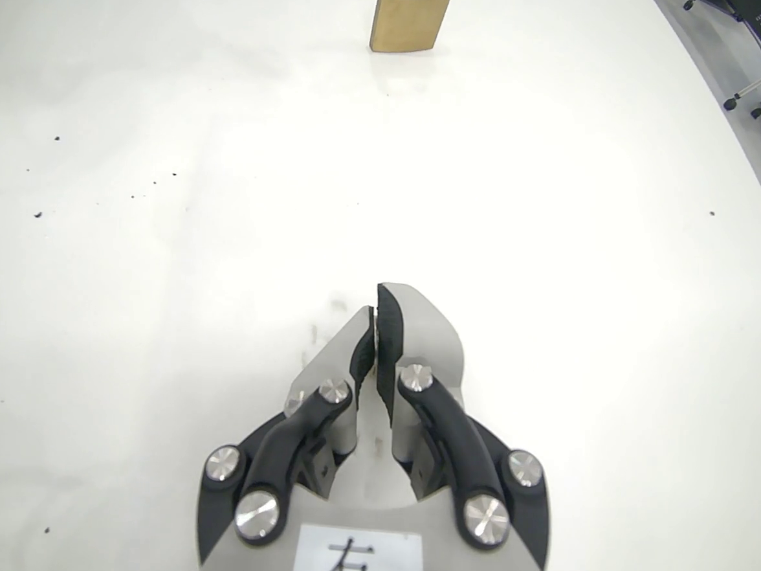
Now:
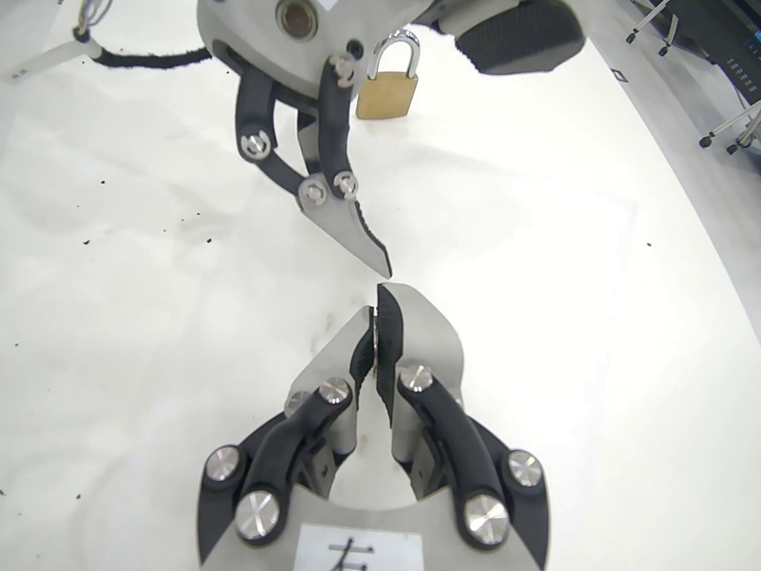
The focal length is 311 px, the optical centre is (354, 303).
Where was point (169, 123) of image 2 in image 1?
[136, 62]
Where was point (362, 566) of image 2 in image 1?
on the gripper
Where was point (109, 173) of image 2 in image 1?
[65, 125]
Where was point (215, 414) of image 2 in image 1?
[202, 426]
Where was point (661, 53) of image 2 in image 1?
[686, 7]
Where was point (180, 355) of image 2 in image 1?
[156, 354]
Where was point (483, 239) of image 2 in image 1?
[523, 207]
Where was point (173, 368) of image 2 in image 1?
[148, 370]
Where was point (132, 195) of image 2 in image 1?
[93, 153]
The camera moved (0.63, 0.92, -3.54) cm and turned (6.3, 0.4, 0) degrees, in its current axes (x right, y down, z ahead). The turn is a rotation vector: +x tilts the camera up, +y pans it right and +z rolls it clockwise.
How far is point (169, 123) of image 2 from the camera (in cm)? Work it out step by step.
Same point in image 1: (136, 62)
Lens distortion: too large to triangulate
Depth ≈ 22.2 cm
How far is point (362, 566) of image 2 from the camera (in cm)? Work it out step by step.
Same point in image 1: it moves with the camera, so can't triangulate
Depth ≈ 5.3 cm
